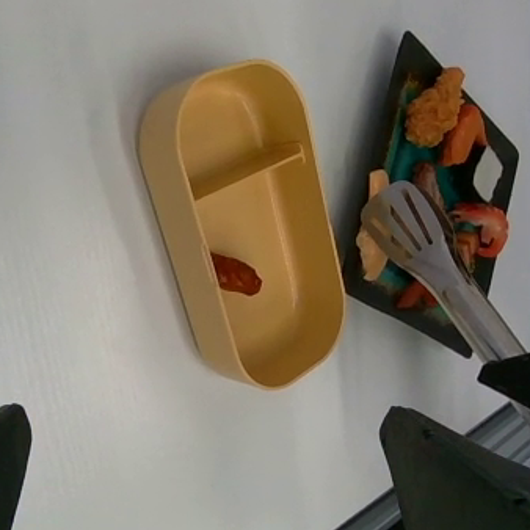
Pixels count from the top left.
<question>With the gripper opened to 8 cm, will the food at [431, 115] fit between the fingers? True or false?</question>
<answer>True.</answer>
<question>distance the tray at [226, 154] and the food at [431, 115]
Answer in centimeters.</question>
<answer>~18 cm.</answer>
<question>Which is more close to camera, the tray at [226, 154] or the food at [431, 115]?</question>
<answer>The tray.</answer>
